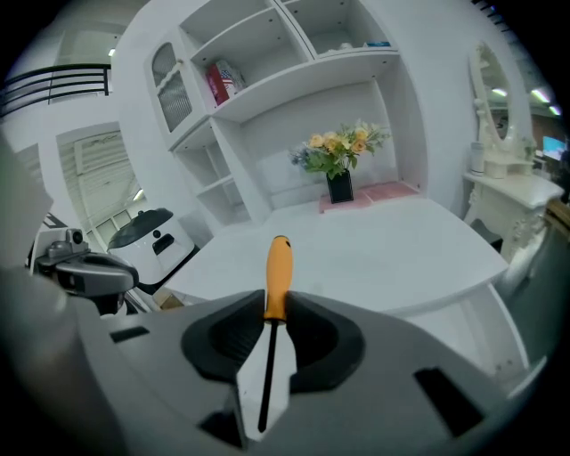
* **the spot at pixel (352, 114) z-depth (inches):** 17.9
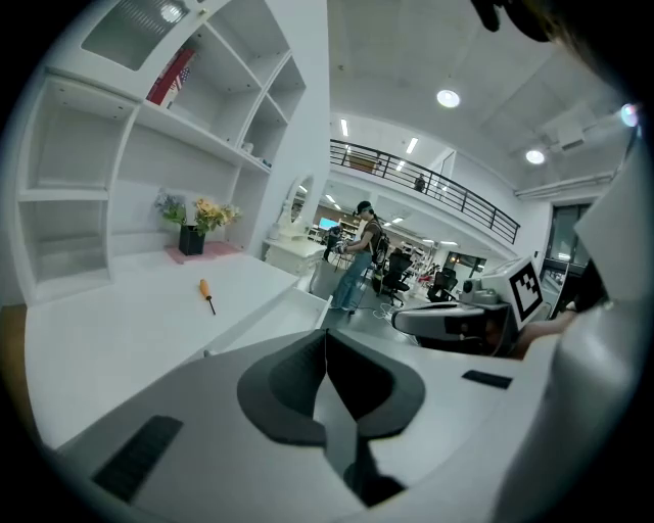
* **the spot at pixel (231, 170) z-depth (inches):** 31.0
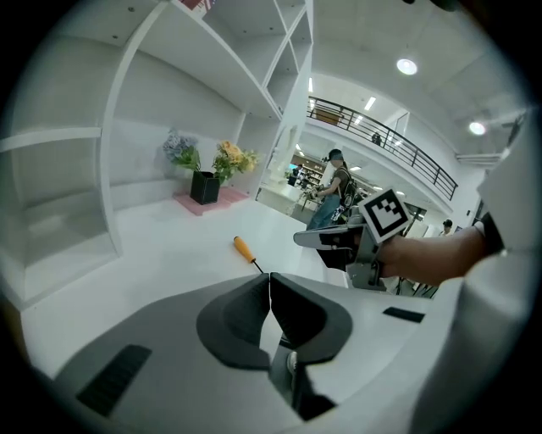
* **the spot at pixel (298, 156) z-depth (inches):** 178.5
